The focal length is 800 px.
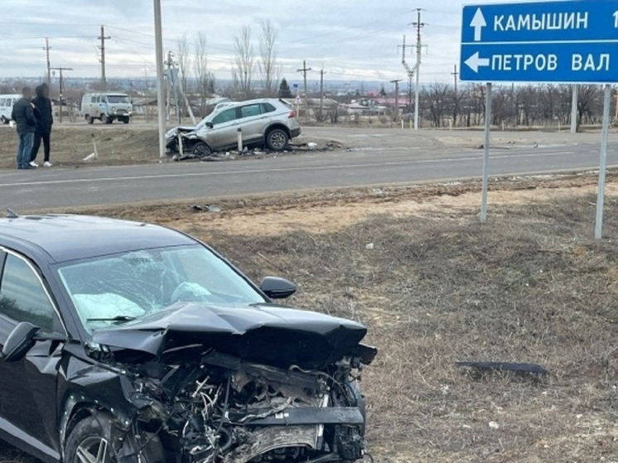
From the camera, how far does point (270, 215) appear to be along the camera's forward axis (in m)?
11.7

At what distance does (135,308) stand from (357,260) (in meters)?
5.85

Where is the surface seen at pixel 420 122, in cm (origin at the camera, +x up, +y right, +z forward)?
(891, 907, 6494)

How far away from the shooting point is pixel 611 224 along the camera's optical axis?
12.2 meters

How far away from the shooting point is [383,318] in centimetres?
846

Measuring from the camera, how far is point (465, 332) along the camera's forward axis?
799 cm

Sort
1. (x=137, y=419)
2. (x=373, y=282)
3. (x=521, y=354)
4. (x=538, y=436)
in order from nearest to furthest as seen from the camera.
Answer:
(x=137, y=419)
(x=538, y=436)
(x=521, y=354)
(x=373, y=282)

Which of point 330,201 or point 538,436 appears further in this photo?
point 330,201

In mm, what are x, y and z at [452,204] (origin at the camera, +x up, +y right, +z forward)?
(460, 2421, 13430)

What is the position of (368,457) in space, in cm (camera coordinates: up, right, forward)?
(-142, 37, 499)

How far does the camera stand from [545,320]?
27.2 feet

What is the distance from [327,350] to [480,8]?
8.35 metres

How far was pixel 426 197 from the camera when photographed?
45.7 ft

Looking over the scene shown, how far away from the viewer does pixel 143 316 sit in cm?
438

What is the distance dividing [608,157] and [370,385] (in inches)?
806

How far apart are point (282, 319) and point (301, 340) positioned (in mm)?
183

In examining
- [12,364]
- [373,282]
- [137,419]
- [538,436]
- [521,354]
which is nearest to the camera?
[137,419]

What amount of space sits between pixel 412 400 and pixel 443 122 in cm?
6191

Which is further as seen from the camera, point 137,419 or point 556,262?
point 556,262

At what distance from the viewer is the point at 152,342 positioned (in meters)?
3.71

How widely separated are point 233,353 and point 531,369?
3.76 m

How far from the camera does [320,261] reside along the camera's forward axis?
998 centimetres

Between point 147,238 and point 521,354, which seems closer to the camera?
point 147,238
